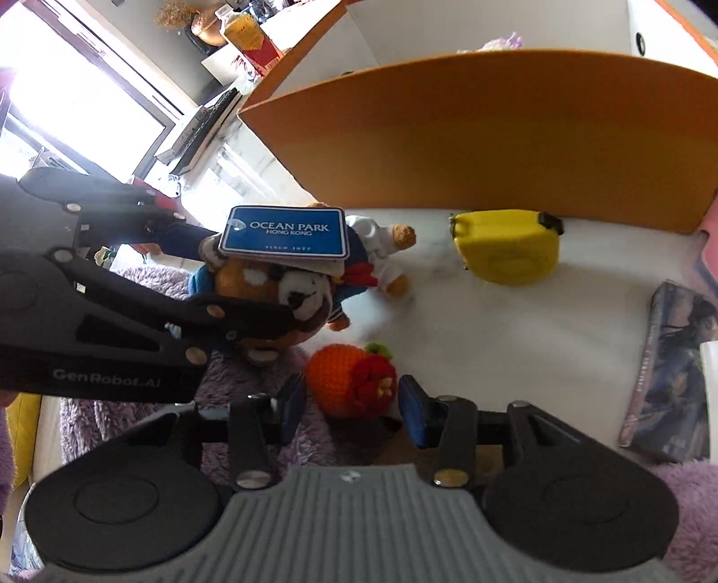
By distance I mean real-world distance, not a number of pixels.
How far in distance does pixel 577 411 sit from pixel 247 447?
0.512 feet

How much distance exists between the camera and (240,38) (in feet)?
1.48

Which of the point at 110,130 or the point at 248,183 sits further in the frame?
the point at 110,130

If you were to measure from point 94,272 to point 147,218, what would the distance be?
71 millimetres

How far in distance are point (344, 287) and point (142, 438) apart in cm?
12.5

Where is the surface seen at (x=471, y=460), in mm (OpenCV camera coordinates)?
(25, 34, 63)

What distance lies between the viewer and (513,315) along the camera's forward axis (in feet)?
0.57

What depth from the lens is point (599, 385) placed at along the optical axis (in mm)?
136

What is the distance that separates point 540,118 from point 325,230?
0.12m

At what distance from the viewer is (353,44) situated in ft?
0.89

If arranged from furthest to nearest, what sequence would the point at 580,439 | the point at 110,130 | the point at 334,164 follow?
the point at 110,130
the point at 334,164
the point at 580,439

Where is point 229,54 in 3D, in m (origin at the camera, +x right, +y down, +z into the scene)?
(-0.867, -1.737, 1.759)

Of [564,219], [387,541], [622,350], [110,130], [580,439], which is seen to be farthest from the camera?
[110,130]

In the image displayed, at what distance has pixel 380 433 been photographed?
0.564ft

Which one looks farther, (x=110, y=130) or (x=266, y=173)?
(x=110, y=130)

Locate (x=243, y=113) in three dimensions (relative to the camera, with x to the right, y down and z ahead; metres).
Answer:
(-0.075, -0.129, 0.195)

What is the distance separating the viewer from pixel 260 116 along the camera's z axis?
0.20m

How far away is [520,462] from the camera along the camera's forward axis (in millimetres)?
58

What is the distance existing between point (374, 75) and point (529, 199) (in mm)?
122

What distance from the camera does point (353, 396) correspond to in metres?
0.13

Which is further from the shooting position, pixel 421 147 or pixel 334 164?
pixel 334 164

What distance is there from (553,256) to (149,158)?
9.291 feet

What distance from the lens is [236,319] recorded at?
0.401 feet
